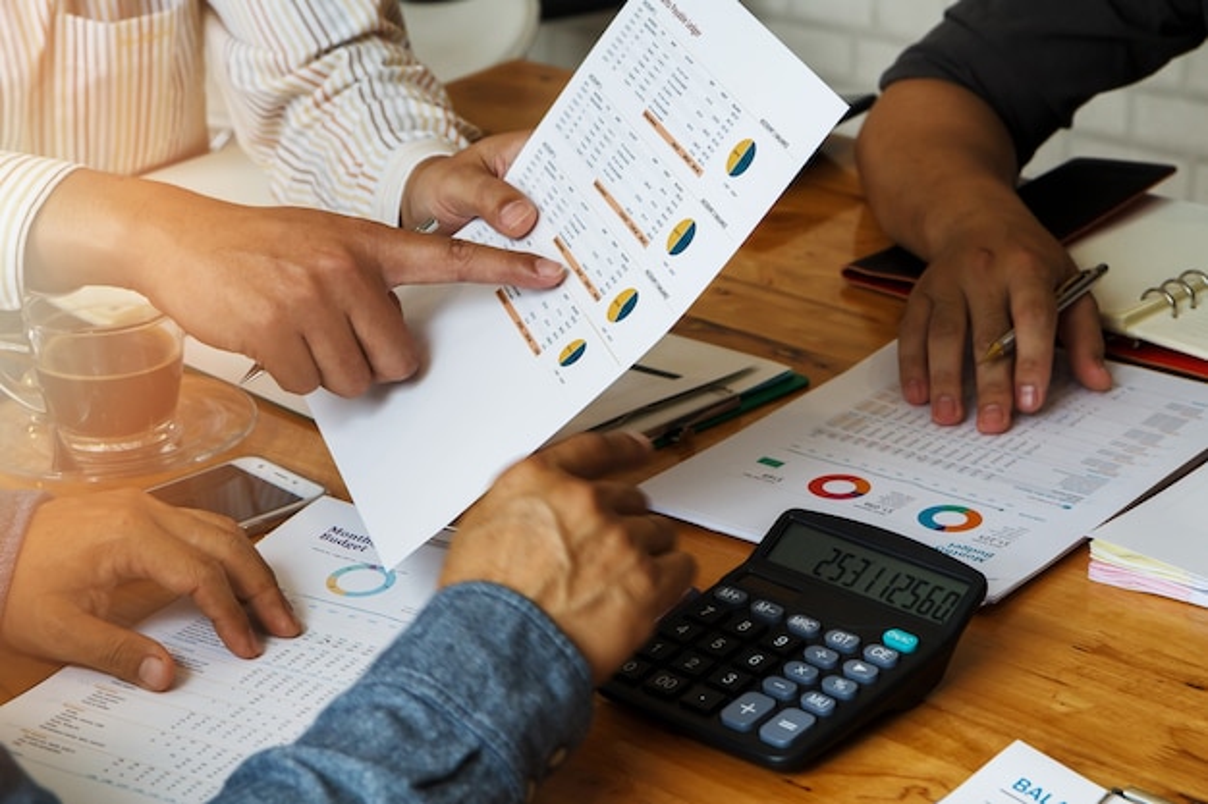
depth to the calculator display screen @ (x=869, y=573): 1121mm
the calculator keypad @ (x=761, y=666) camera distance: 1068mm
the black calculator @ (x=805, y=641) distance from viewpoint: 1082mm
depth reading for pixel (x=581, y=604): 1013mm
